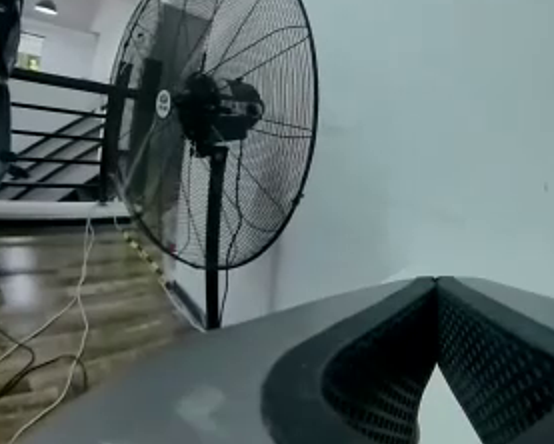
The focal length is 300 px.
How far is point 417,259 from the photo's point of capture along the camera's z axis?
649 millimetres

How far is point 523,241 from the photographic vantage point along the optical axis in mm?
455

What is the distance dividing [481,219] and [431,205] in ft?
0.382

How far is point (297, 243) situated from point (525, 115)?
72.3cm

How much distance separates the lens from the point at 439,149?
0.564 metres

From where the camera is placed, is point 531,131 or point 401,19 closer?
point 531,131

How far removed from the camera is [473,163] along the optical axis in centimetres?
50.9

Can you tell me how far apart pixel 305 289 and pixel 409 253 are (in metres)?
0.385

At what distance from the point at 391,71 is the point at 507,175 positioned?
378mm

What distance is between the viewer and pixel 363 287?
786mm

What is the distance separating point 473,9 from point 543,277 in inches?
23.64

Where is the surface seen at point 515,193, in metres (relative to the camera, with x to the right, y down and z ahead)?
(0.433, -0.032, 0.450)

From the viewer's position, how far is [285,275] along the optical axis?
1029 millimetres

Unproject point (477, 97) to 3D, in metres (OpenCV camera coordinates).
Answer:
(0.385, -0.242, 0.475)

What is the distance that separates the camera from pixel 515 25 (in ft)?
1.233

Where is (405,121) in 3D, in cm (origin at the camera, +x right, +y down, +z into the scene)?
(27.7, -22.4, 61.9)

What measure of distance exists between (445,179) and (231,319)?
41.91 inches

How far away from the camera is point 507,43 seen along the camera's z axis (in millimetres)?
398

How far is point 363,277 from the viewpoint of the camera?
2.558 feet
